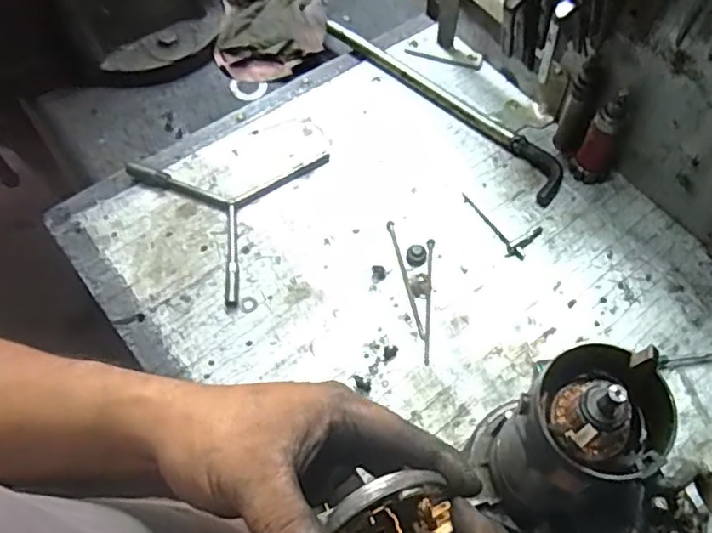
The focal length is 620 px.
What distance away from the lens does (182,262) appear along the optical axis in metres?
0.702

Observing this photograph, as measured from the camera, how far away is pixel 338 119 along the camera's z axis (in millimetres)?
805

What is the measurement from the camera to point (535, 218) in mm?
723

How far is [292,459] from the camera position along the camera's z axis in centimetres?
29.9

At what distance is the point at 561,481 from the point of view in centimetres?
32.5

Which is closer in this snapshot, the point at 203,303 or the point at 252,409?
the point at 252,409

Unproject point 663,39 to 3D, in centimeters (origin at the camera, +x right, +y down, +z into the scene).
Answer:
(31.0, -22.8, 60.4)

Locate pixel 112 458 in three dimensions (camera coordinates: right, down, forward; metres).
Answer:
(-0.127, 0.102, 0.338)

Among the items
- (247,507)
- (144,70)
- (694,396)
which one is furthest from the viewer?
(144,70)

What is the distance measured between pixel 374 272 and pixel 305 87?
298 millimetres

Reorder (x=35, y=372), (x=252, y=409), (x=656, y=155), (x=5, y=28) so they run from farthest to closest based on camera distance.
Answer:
1. (x=5, y=28)
2. (x=656, y=155)
3. (x=35, y=372)
4. (x=252, y=409)

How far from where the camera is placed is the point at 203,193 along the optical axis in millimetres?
748

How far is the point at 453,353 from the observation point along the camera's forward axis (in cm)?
64.1

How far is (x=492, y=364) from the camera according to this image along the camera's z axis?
0.632m

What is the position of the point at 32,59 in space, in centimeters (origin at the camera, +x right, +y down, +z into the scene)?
(-39.6, -25.4, 82.2)

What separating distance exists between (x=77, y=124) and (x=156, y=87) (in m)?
0.110

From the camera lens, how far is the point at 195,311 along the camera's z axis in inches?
26.49

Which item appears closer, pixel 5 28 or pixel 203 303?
pixel 203 303

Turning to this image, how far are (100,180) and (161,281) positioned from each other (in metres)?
0.168

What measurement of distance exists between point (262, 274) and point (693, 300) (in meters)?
0.483

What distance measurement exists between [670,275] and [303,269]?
419mm
